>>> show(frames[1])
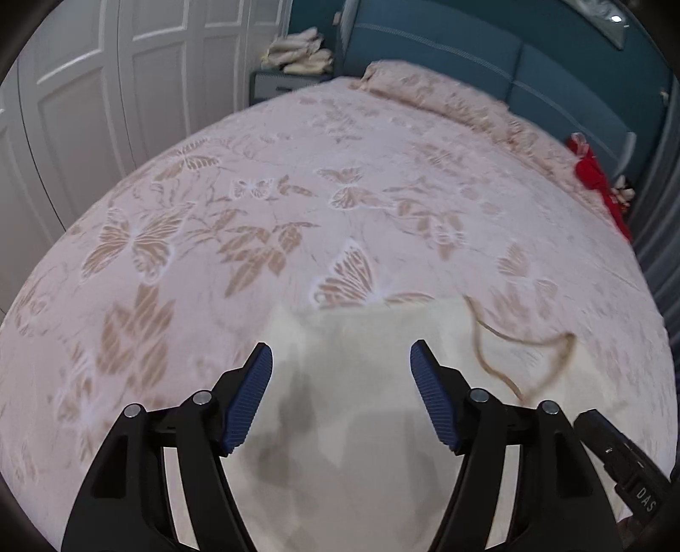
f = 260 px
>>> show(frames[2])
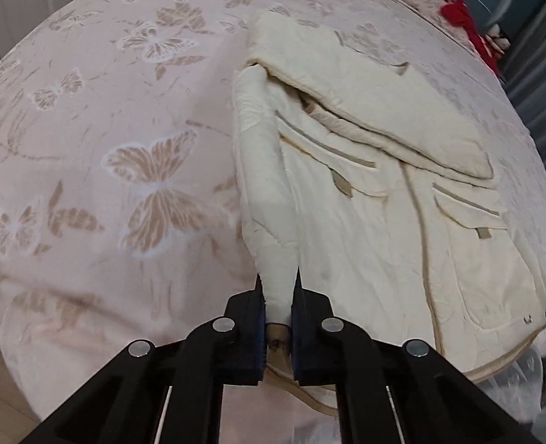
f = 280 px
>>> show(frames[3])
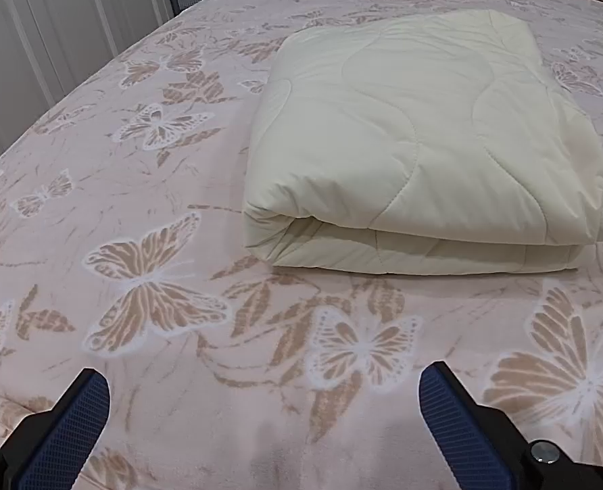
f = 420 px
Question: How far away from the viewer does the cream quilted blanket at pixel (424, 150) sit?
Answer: 22.2 centimeters.

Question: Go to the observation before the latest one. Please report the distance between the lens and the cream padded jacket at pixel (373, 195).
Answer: 27.8 centimeters.

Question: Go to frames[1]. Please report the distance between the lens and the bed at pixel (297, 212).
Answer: 31.8 centimeters.

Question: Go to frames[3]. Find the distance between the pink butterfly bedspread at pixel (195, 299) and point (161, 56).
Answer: 53.2 centimeters.

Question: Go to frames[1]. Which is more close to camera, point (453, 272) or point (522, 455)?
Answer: Point (522, 455).

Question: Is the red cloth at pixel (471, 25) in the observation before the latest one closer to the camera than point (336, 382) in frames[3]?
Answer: No.

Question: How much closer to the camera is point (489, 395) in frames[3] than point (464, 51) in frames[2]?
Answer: 82.1 centimeters.

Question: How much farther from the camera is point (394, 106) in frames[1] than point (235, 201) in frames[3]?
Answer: 45.3 centimeters.

